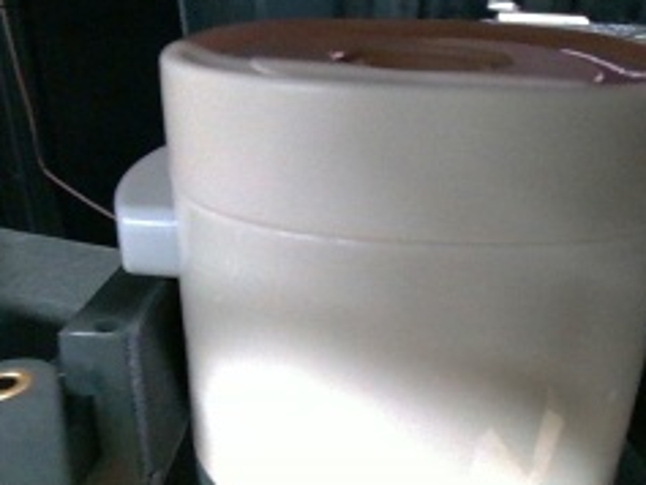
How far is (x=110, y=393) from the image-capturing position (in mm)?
75

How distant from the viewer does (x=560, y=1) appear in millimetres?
1904

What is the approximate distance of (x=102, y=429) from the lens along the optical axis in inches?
3.03

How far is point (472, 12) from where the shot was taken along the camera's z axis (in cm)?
200.2

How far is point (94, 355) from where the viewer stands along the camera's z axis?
0.074 metres

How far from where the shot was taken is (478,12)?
200.0cm

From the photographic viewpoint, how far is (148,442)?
7.8cm
